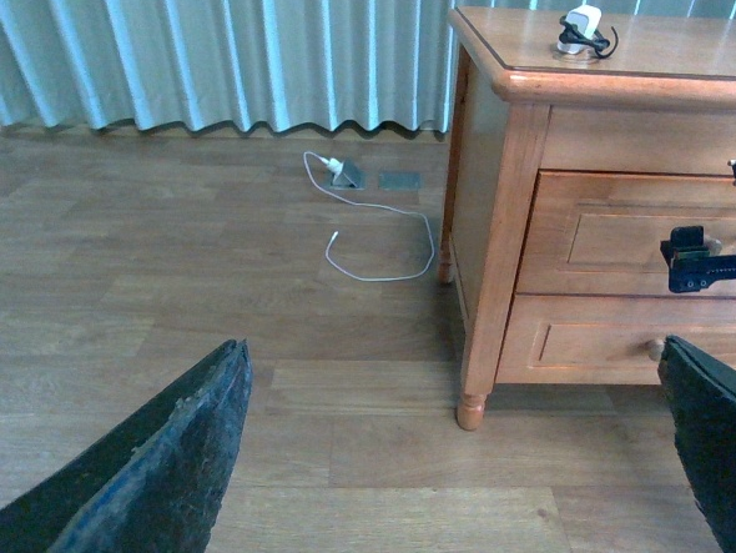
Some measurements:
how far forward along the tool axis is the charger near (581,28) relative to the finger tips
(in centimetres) 41.9 centimetres.
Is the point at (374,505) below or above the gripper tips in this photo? Below.
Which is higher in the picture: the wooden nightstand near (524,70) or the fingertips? The wooden nightstand near (524,70).
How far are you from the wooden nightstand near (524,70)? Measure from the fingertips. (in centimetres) 37.4 centimetres.
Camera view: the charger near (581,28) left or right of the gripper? Right.
